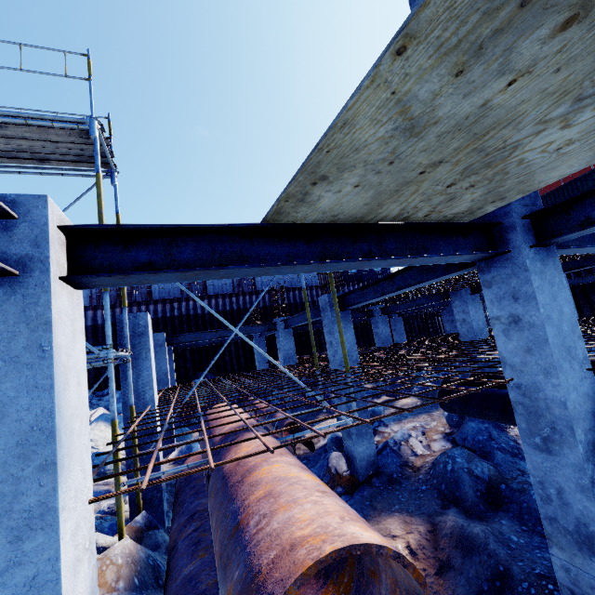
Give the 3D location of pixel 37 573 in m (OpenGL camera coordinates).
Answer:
(-1.35, -1.43, -1.55)

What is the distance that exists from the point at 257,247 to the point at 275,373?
7.50 metres

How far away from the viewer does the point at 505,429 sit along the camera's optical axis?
24.9 feet

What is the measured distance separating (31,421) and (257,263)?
1762 mm

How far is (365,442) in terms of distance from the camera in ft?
25.0

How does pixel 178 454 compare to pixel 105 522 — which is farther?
pixel 178 454

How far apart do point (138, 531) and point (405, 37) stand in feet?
23.0

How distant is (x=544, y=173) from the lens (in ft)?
7.93

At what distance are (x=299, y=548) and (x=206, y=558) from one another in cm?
254

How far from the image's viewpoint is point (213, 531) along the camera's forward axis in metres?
3.06

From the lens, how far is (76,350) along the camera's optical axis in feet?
6.96

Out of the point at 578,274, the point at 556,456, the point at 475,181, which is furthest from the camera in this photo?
the point at 578,274

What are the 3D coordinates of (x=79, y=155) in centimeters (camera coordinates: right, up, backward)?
(-436, 284, -595)

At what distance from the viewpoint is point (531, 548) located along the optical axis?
175 inches

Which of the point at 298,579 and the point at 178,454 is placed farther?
the point at 178,454

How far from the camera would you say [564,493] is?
10.6 feet

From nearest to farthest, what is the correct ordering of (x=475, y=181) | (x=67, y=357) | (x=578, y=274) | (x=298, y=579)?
1. (x=298, y=579)
2. (x=67, y=357)
3. (x=475, y=181)
4. (x=578, y=274)

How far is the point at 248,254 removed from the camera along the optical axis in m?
2.57

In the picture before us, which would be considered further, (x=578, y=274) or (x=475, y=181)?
(x=578, y=274)

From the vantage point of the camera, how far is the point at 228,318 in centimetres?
2153

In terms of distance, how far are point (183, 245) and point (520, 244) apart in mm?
3631

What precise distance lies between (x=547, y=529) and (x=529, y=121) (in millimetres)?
4374

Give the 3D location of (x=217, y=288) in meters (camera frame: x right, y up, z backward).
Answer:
(-6.52, 0.72, -24.12)
